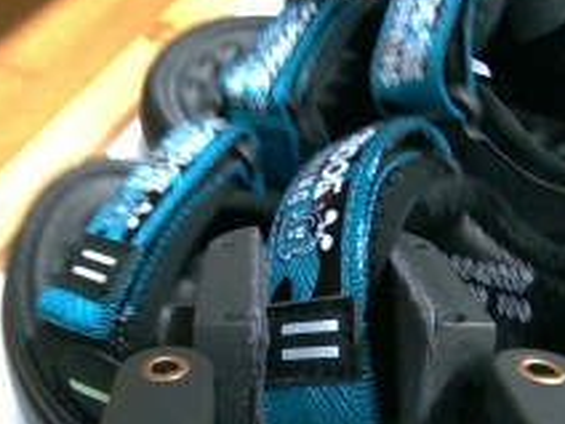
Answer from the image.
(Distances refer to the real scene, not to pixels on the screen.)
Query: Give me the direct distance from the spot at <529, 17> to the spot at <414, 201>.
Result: Around 7.3 cm.
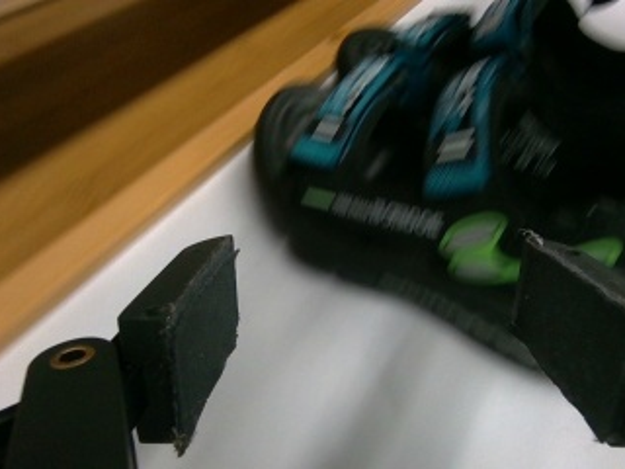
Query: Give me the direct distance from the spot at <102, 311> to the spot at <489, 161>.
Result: Around 16.6 cm.
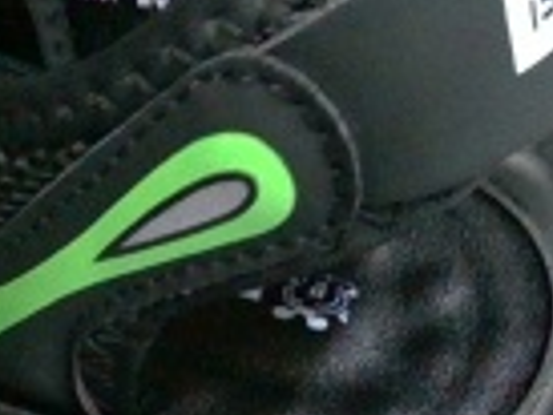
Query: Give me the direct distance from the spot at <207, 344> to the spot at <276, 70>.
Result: Around 3.9 cm.
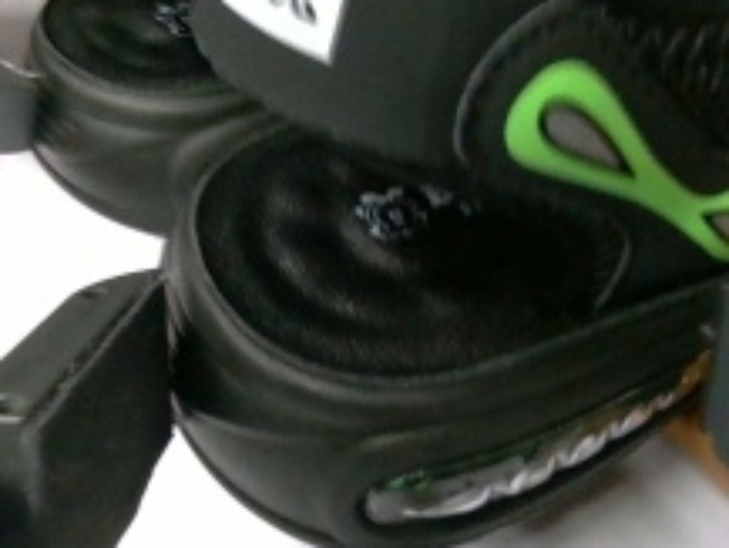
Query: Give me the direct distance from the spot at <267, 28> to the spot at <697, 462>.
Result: Around 10.3 cm.
